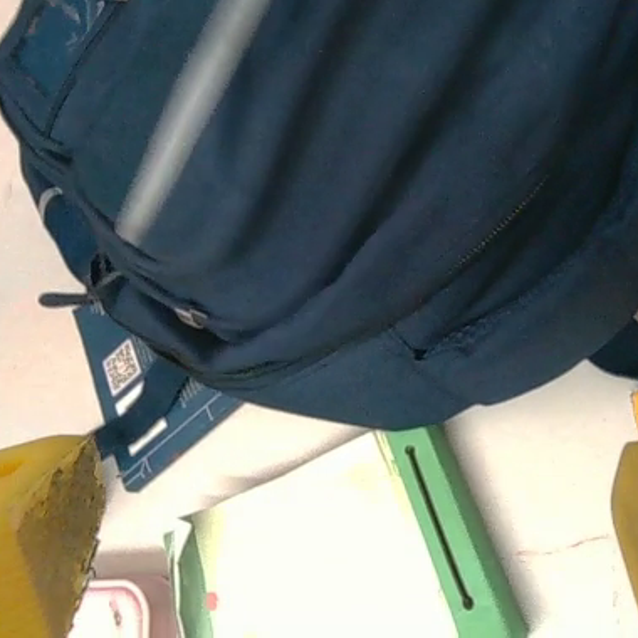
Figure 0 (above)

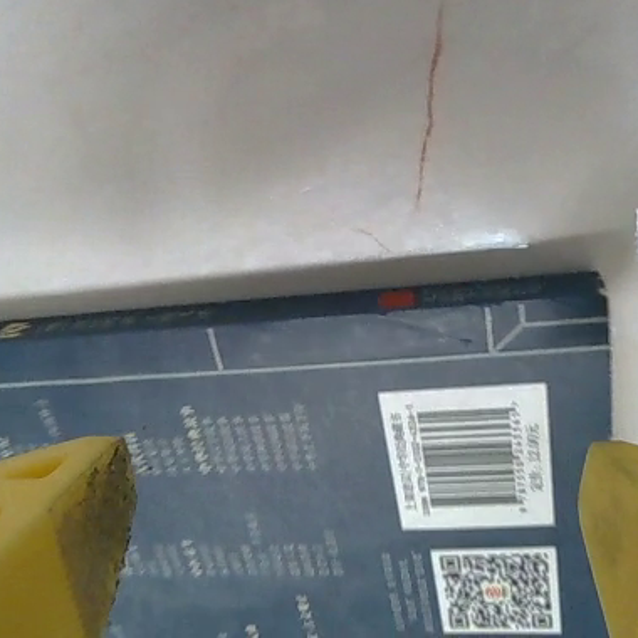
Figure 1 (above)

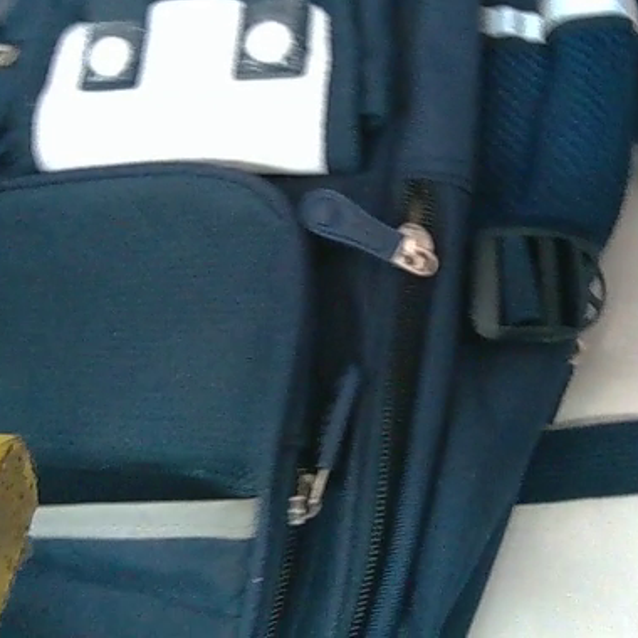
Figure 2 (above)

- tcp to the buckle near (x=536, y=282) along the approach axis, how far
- 3.6in more.
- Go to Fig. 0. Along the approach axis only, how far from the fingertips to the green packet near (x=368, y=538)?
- Approximately 4.5in.
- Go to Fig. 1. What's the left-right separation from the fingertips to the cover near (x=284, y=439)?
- For the cover near (x=284, y=439): 0.6in to the left.
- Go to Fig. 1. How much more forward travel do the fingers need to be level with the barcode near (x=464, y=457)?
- Estimated 1.0in.
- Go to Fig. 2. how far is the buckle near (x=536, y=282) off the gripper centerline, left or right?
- Approximately 2.0in to the right.
